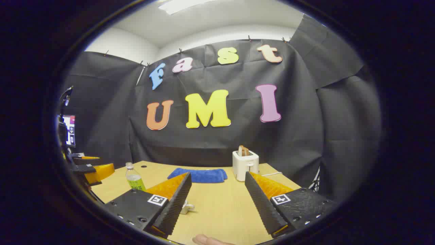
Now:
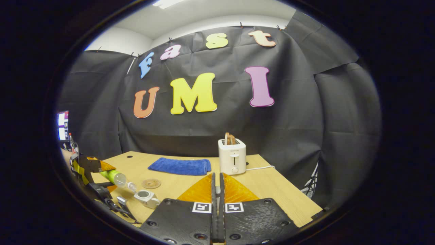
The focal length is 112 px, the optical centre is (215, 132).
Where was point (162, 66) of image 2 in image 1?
[175, 79]
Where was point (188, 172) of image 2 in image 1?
[207, 180]
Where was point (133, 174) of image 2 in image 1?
[154, 182]
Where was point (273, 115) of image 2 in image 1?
[279, 128]
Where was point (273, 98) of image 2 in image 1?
[280, 114]
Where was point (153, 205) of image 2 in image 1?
[185, 211]
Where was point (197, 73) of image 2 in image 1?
[212, 89]
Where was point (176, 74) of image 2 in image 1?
[191, 89]
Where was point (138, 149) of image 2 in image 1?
[150, 159]
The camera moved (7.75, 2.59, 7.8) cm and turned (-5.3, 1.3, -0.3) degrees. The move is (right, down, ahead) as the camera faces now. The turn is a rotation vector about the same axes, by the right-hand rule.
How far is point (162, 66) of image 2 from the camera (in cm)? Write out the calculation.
In image 1: (175, 79)
Lens distortion: too large to triangulate
Depth ≈ 74.7 cm
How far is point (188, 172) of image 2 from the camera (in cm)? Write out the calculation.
In image 1: (207, 180)
Lens distortion: too large to triangulate
Depth ≈ 50.9 cm
